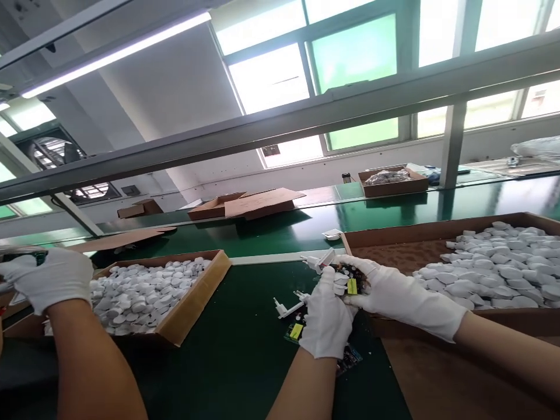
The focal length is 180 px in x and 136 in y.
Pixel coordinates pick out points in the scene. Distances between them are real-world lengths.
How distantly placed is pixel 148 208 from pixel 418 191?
324.5cm

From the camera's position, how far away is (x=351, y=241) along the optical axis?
0.448m

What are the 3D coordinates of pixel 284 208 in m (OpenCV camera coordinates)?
(0.026, -0.008, 0.886)

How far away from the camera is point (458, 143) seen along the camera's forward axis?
2.044 ft

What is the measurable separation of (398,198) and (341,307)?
77.5 cm

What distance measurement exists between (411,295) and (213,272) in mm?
402

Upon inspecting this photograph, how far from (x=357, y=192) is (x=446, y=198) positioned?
38.1 cm

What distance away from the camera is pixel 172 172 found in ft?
7.545

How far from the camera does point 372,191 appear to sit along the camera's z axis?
82.6 cm

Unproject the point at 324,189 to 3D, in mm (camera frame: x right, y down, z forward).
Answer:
(285, -167, 1127)

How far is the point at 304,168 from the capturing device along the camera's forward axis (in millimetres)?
2304

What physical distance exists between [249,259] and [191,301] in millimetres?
211

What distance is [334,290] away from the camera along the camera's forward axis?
233mm

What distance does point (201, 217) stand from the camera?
1102mm

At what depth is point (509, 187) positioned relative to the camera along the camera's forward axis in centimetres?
204.4

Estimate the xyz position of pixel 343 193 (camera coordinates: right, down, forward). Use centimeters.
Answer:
(36.6, -12.8, 102.3)

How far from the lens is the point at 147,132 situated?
1964mm
